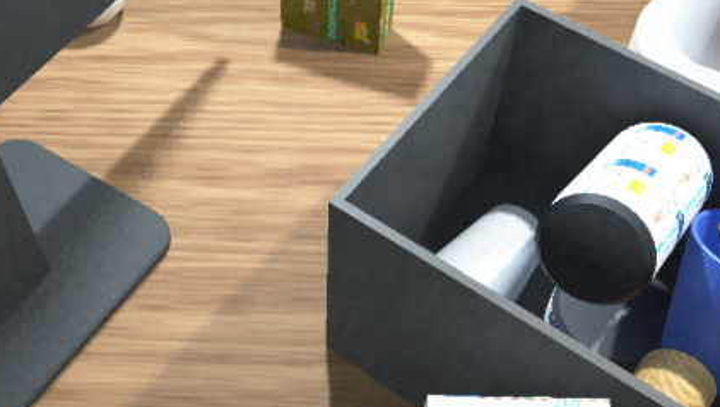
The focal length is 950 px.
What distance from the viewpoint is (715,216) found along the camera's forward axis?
1.940ft

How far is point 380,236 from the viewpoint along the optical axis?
50.4 centimetres

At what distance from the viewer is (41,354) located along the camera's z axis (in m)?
0.63

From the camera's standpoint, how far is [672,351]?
1.879ft

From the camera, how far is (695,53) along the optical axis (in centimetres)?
76.6

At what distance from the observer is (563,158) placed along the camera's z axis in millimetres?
678

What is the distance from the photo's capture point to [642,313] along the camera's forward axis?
632 mm

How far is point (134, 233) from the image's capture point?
686 millimetres

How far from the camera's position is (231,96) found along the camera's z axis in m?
0.78
